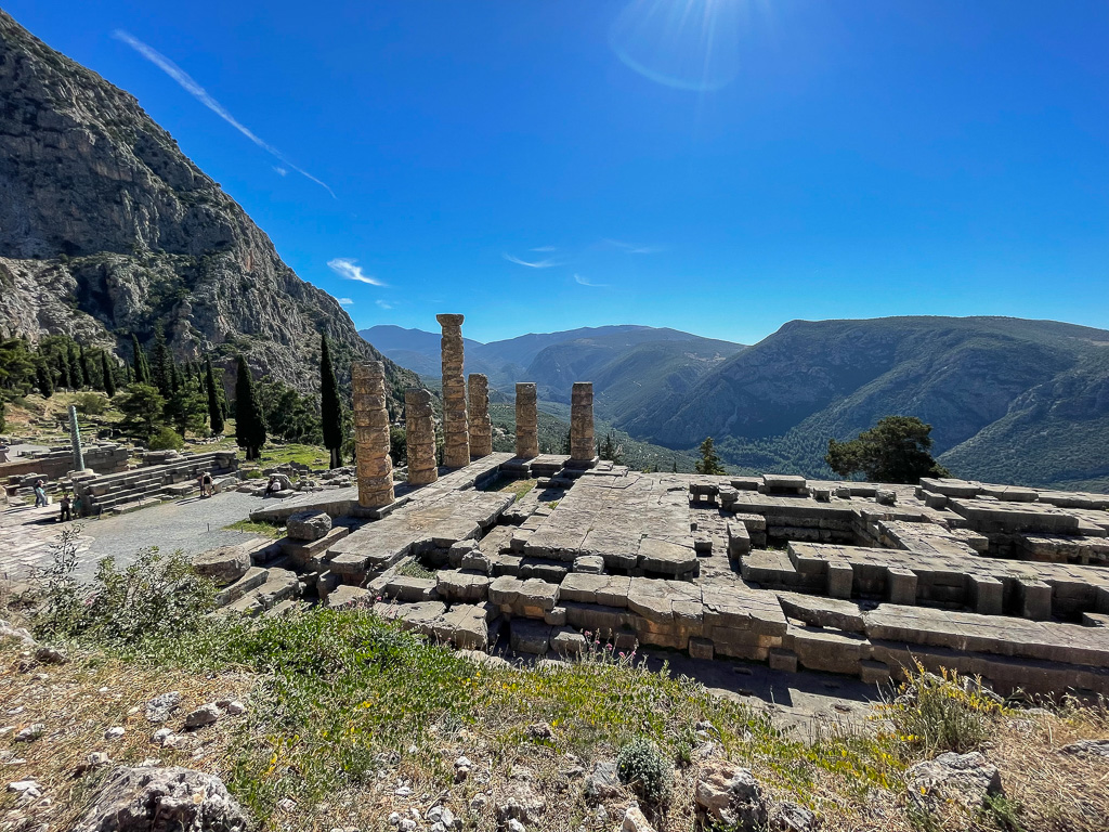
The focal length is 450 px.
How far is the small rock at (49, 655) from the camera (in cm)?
437.5
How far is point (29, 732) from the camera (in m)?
3.389
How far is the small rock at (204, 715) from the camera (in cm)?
376.2
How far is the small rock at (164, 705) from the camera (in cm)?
382.0
